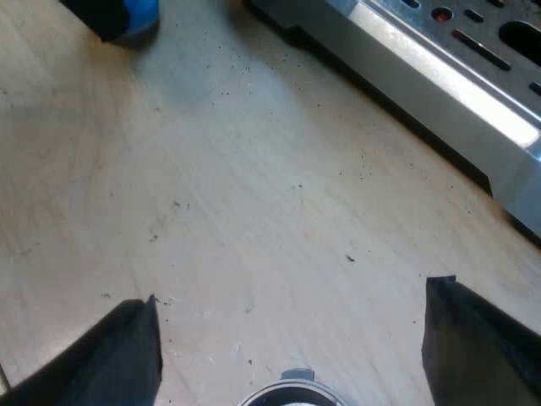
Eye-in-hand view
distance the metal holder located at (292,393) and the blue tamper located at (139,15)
10.1 in.
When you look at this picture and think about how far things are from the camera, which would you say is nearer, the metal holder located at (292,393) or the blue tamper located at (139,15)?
The metal holder.
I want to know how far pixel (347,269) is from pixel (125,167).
5.8 in.
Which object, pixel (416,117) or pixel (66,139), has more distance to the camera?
Pixel (66,139).
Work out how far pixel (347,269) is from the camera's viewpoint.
10.6 in.
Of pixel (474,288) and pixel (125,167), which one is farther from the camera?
Pixel (125,167).
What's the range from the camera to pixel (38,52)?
14.6 in.
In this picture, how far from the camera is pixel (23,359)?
10.3 in.
